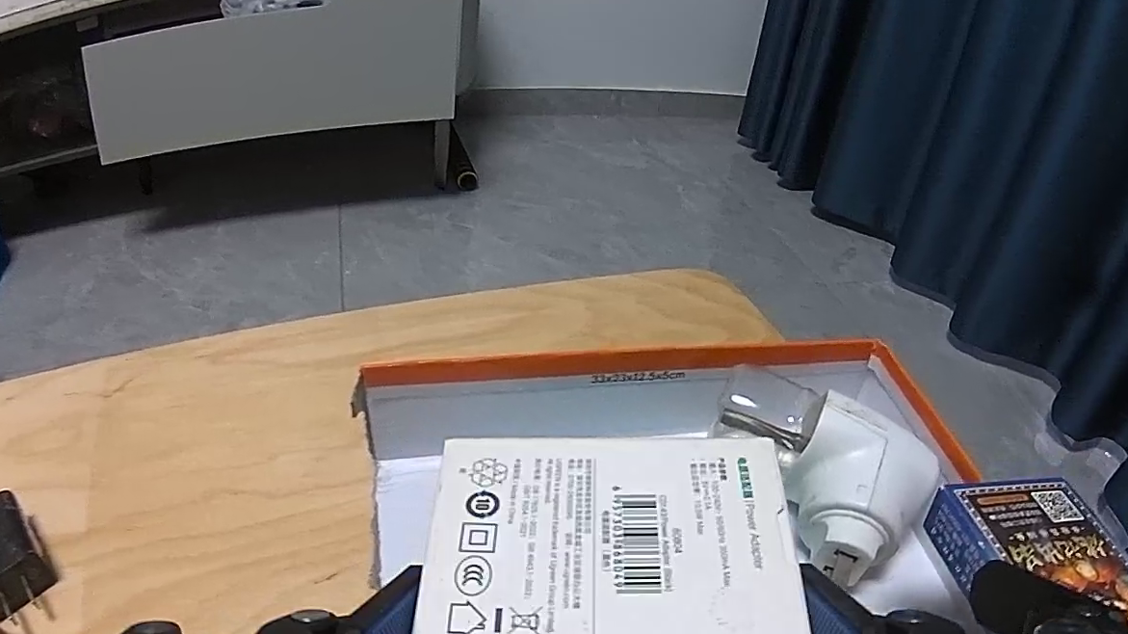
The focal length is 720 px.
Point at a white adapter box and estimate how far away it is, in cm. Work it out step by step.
Location: (590, 576)
Edge pixels: (421, 578), (799, 576)
Apparent span = √((799 − 421)² + (578 − 576)²) = 378 px
Actual span ≈ 7.4 cm
Depth = focal length × actual span ÷ apparent span = 720 × 7.4 ÷ 378 = 14.1 cm
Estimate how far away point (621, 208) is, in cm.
131.6
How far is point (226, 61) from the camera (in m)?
0.869
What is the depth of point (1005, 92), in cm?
97.0
